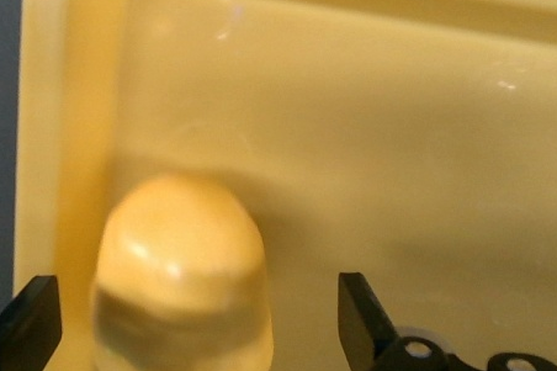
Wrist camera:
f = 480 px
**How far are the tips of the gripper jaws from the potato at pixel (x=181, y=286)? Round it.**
~3 cm

